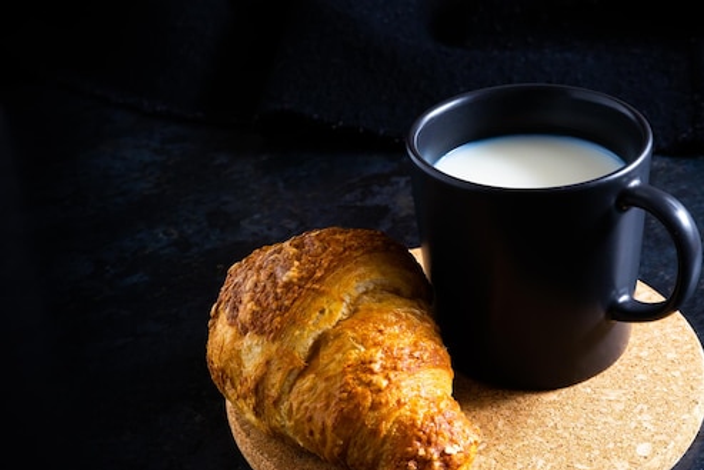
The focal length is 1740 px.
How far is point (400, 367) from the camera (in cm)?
60.5
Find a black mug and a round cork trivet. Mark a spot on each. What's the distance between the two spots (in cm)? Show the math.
Black mug: at (541, 237), depth ≈ 62.0 cm
Round cork trivet: at (523, 449), depth ≈ 62.8 cm
Difference across the image ≈ 7.6 cm
Depth difference = 62.8 − 62.0 = 0.8 cm
Distance = √(difference across the image² + depth difference²) = √(7.6² + 0.8²) = 7.6 cm
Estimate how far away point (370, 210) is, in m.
0.832
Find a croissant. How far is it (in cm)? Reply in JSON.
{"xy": [342, 359], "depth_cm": 60.6}
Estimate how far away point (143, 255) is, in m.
0.809
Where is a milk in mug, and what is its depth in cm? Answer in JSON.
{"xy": [529, 160], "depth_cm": 66.0}
